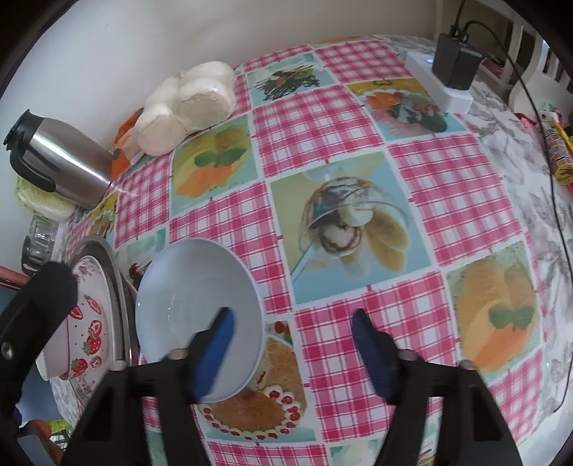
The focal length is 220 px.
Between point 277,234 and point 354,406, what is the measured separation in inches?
6.26

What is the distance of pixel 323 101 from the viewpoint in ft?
0.701

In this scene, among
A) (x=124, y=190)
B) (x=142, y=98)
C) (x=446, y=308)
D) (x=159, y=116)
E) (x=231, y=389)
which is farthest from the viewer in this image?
(x=142, y=98)

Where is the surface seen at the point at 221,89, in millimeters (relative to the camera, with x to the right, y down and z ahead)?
(-81, -192, 198)

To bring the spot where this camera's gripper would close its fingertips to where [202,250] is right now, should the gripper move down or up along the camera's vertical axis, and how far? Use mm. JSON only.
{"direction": "up", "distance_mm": 38}

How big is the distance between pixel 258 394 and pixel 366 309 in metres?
0.116

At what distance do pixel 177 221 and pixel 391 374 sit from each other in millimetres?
241

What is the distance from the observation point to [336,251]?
0.566 ft

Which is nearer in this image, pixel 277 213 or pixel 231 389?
pixel 231 389

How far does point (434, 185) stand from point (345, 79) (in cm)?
18.7

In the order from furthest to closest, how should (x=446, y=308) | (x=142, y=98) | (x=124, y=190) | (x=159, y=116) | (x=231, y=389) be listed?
1. (x=142, y=98)
2. (x=124, y=190)
3. (x=159, y=116)
4. (x=446, y=308)
5. (x=231, y=389)

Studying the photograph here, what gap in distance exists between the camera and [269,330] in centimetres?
17.1

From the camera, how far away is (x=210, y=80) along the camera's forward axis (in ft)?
0.622

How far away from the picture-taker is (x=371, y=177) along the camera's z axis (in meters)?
0.179

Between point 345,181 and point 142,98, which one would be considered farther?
point 142,98

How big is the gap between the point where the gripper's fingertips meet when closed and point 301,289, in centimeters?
4.5

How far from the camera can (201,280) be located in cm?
16.4

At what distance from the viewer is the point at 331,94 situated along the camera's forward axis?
21.5 cm

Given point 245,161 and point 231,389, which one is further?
point 245,161

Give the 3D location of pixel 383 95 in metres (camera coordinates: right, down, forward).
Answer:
(0.112, -0.189, 0.198)

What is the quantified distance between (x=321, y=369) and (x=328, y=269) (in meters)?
0.079

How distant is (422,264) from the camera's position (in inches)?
5.99

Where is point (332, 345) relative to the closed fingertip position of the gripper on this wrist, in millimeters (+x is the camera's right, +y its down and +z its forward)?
(31, 34, 27)

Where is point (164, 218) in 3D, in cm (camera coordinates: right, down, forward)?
(-15.0, -4.1, 23.1)

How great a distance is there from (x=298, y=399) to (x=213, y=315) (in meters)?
0.098

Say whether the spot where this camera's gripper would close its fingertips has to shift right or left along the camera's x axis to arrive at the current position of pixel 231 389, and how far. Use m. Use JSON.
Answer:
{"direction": "left", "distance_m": 0.037}

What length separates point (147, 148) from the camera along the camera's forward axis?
0.233m
